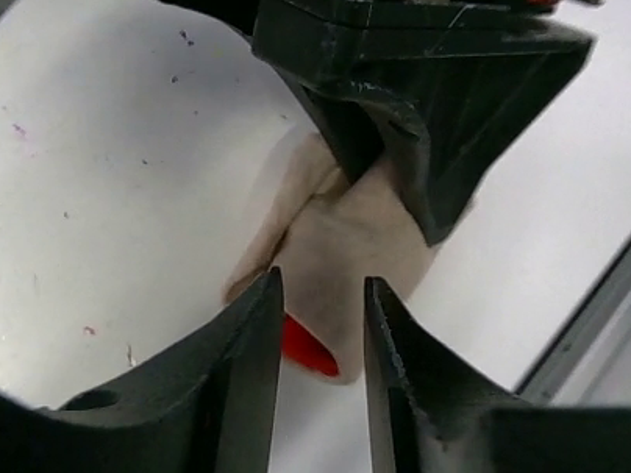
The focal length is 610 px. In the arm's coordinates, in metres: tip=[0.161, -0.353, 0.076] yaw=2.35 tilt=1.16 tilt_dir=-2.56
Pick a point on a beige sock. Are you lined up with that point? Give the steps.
Beige sock: pixel (333, 233)
Spot straight below the gripper: (251, 307)
Gap right in the picture ≈ 0.014 m
Gap up in the picture ≈ 0.020 m
Picture right, in the arm's axes = (cos(yaw), sin(yaw)) = (cos(2.35), sin(2.35)) = (-0.703, 0.711)
Picture up, in the arm's axes = (-sin(yaw), cos(yaw)) = (-0.711, -0.703)
Move = gap right · picture right + gap up · picture up = 0.014 · (-0.703, 0.711) + 0.020 · (-0.711, -0.703) = (-0.024, -0.004) m
New position = tip + move = (0.161, -0.353) + (-0.024, -0.004) = (0.137, -0.357) m
Distance to move = √((-0.024)² + (-0.004)²) = 0.024 m
Lined up (within 0.02 m)? 0.024 ≥ 0.02, so no
